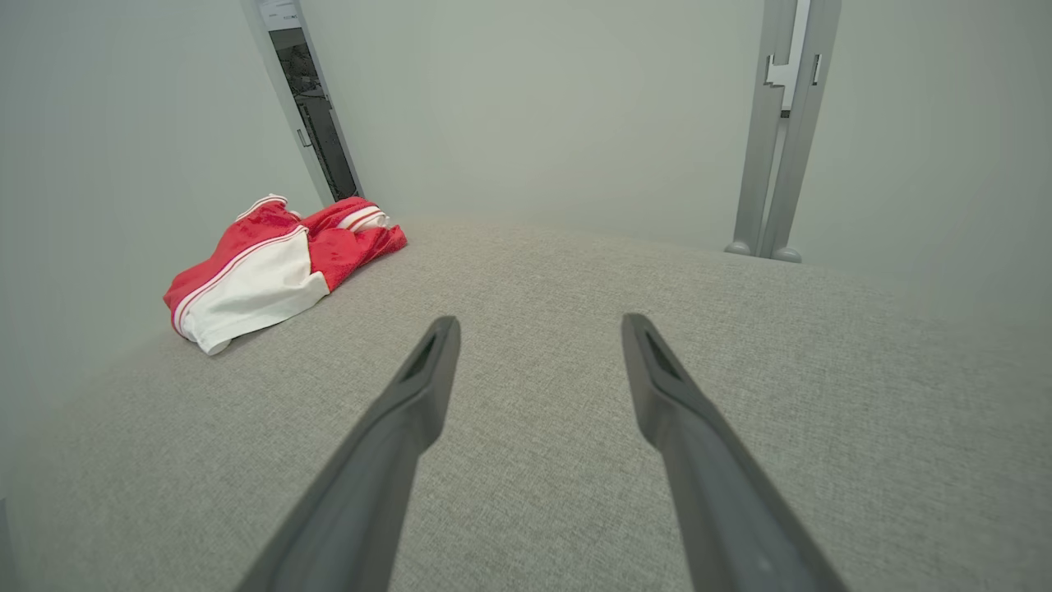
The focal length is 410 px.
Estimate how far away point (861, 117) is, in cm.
48.4
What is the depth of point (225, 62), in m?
0.700
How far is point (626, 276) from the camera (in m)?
0.346
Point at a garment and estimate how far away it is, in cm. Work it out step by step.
Position in the image: (263, 270)
Endpoints: (172, 326), (367, 200)
Apparent span = √((367 - 172)² + (326 - 200)²) = 232 px
Real span ≈ 22.6 cm
Distance = focal length × real span / apparent span = 410 × 22.6 / 232 = 39.9 cm
